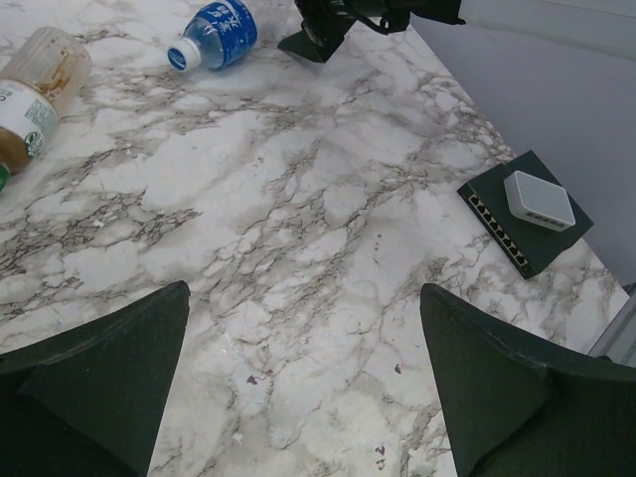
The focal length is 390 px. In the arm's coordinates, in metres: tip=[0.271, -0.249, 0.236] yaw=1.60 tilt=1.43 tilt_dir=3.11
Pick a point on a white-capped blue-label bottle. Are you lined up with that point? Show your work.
White-capped blue-label bottle: pixel (220, 35)
Where the gripper would land, going straight down: (210, 392)
Offset right in the picture ~ -0.055 m (as if seen from straight overhead; perspective puts the point's pixel right of the landing spot)
Offset up in the picture ~ 0.373 m
Picture right, in the arm's axes = (cos(yaw), sin(yaw)) = (cos(1.60), sin(1.60)) = (-0.029, 1.000)
Picture up, in the arm's axes = (-sin(yaw), cos(yaw)) = (-1.000, -0.029)
Move = offset right * picture right + offset up * picture up = -0.055 * (-0.029, 1.000) + 0.373 * (-1.000, -0.029) = (-0.371, -0.066) m
Goal = tip + move = (0.271, -0.249) + (-0.371, -0.066) = (-0.100, -0.315) m
Distance to move = sqrt((-0.371)**2 + (-0.066)**2) = 0.377 m
Lined up (within 0.02 m)? 0.377 >= 0.02, so no
